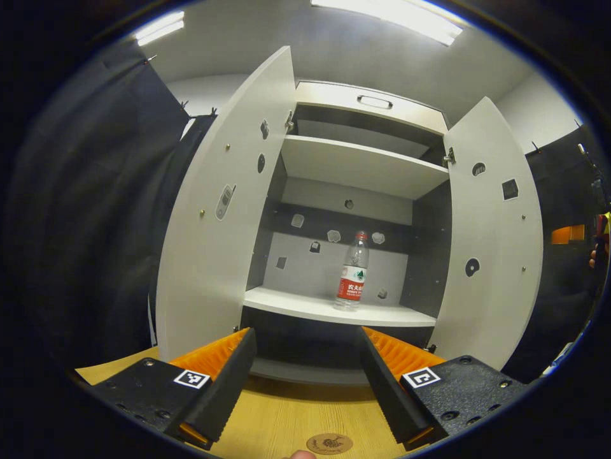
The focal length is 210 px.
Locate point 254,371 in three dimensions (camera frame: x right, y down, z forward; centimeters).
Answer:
(-13.6, 42.2, 39.8)

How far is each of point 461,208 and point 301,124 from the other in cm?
56.6

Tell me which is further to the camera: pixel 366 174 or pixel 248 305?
pixel 366 174

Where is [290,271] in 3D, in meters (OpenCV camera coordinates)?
(-0.052, 0.162, 0.683)

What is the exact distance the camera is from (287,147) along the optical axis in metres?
0.515

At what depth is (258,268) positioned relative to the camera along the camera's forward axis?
22.85 inches

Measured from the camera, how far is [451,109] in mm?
1169

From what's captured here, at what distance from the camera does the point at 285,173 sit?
2.207 ft

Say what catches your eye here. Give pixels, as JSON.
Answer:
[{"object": "wooden tabletop", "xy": [277, 417]}]

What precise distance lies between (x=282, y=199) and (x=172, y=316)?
0.596 meters

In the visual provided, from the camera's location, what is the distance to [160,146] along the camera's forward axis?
2.504 feet

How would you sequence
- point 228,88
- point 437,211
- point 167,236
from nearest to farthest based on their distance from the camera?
point 167,236 < point 437,211 < point 228,88

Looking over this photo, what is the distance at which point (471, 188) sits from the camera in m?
0.350

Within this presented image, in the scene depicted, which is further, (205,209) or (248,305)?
(248,305)

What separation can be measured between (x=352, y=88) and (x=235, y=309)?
77.1cm

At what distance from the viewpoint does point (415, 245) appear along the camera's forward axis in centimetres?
62.7

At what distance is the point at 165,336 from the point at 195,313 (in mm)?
65

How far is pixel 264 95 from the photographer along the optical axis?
270mm
